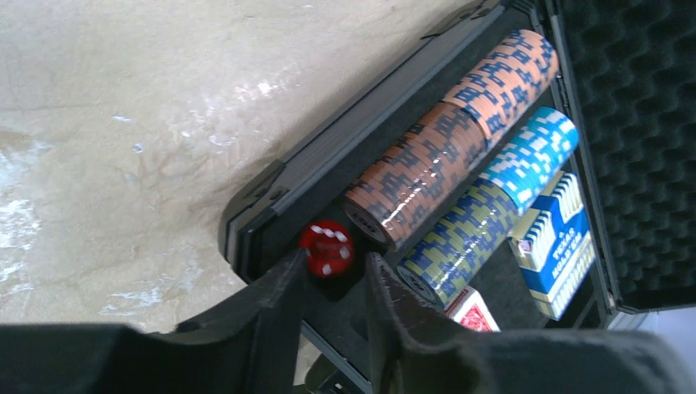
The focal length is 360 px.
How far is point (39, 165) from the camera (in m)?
0.139
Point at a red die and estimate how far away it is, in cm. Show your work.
Pixel: (327, 249)
Opposite edges: (317, 223), (338, 274)
Apparent size = sqrt((338 - 317)^2 + (274 - 223)^2) = 55 px
Physical size ≈ 2.5 cm
Distance from the camera = focal length * physical size / apparent size = 360 * 2.5 / 55 = 16.4 cm
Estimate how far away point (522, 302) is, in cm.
24.8
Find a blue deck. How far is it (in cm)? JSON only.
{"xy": [554, 238], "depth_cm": 23.6}
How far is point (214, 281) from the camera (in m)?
0.184
